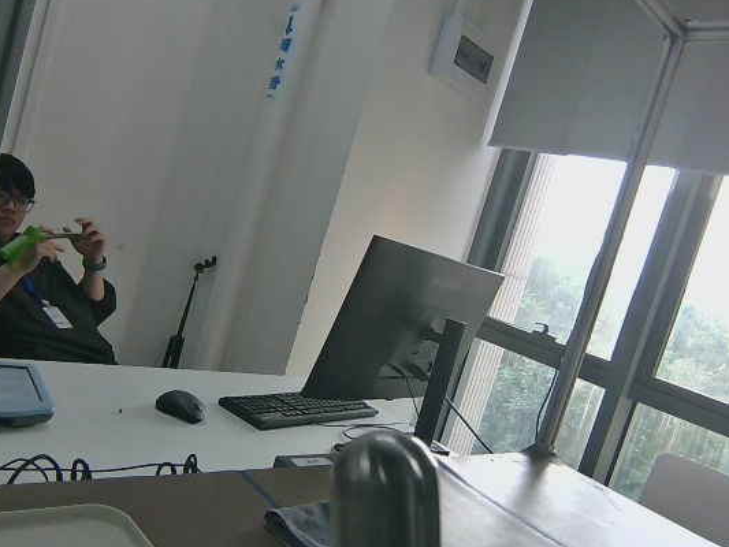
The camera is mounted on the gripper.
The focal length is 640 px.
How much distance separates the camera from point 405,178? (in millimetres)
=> 2808 millimetres
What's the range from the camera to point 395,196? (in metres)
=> 2.794 metres
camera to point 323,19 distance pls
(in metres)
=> 2.719 metres
